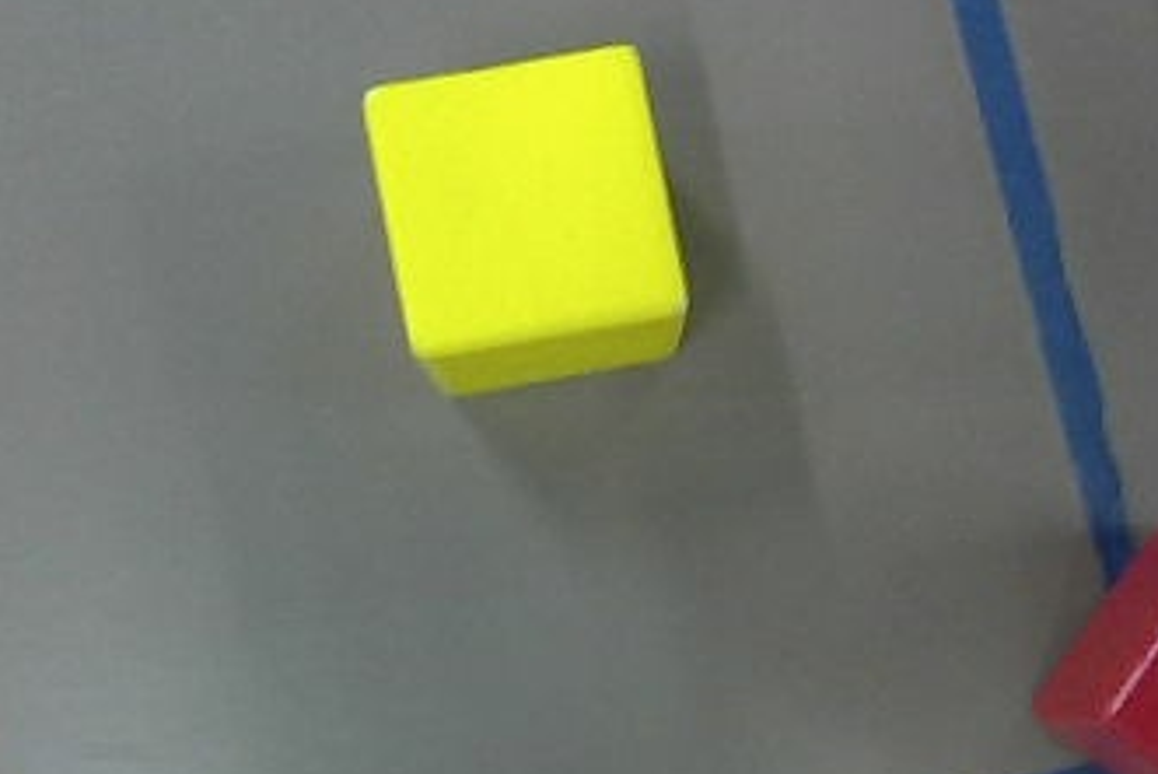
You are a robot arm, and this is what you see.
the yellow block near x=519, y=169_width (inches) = 1.9
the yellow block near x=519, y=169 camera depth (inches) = 11.1
